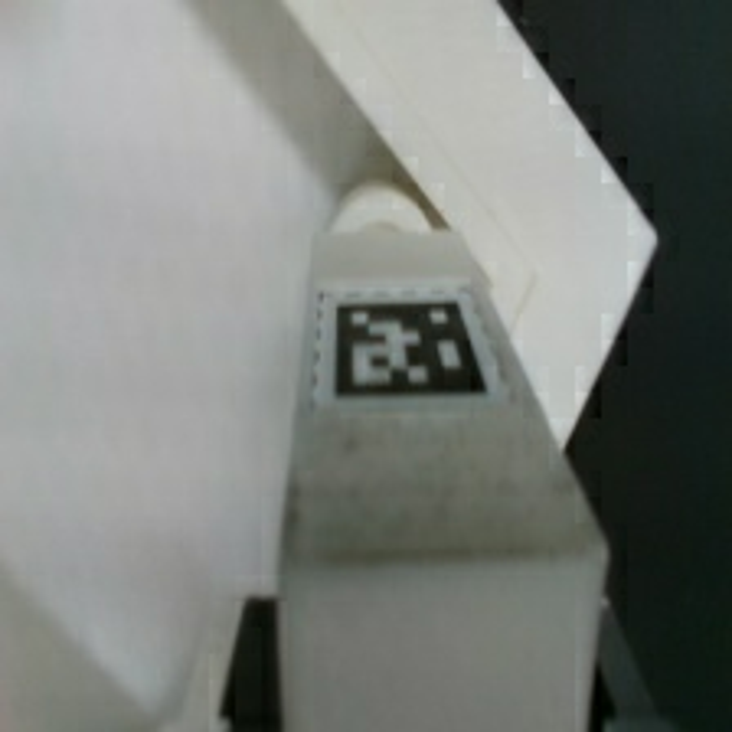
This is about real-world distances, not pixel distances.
Tell me the distance between point (102, 406) and point (34, 642). Round it. 5 centimeters.
how far between point (4, 629) and point (550, 181)
Round it. 17 centimeters.
Find how much deeper point (256, 446) is than point (550, 181) in this image. Round it. 3 centimeters.
